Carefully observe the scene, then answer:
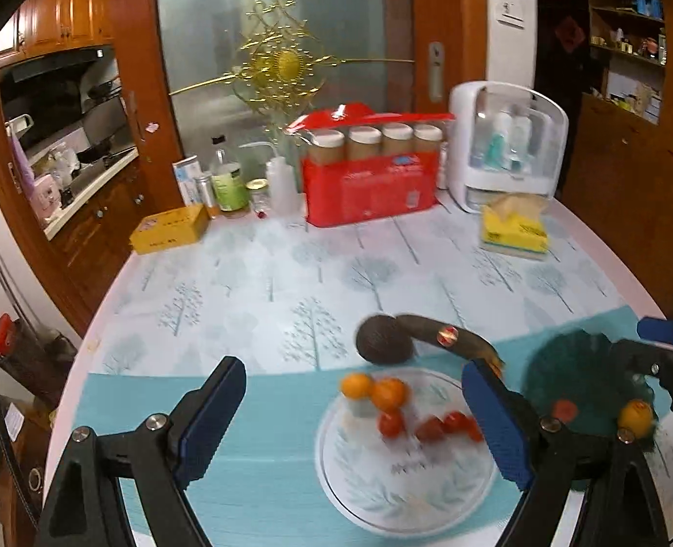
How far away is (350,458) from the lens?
0.273m

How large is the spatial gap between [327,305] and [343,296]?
31 millimetres

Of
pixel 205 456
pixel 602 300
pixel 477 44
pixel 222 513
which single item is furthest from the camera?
pixel 477 44

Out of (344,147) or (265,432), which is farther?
(344,147)

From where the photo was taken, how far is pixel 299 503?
23.7 centimetres

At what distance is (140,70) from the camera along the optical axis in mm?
477

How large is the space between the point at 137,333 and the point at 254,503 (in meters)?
0.343

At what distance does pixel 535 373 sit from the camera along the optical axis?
294 millimetres

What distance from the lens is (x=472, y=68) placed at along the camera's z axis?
0.550 metres

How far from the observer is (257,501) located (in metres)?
0.238

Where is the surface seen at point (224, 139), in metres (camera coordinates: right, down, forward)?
(-0.245, -0.291, 0.573)

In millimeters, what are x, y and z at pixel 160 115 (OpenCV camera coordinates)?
(-435, -386, 567)

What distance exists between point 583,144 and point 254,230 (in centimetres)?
229.7

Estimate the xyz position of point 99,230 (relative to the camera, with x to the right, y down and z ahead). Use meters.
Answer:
(-1.253, -0.233, 1.204)

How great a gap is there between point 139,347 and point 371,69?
0.750 metres

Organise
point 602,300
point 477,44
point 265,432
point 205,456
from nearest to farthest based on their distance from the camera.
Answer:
point 205,456
point 265,432
point 602,300
point 477,44

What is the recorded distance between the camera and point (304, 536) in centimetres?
20.9

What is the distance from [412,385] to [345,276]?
21.6 cm

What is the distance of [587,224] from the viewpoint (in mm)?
1602

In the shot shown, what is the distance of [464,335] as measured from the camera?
1.116 feet

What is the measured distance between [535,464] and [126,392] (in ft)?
1.562

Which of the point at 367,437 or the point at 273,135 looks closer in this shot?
the point at 367,437

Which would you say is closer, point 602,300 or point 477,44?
point 602,300
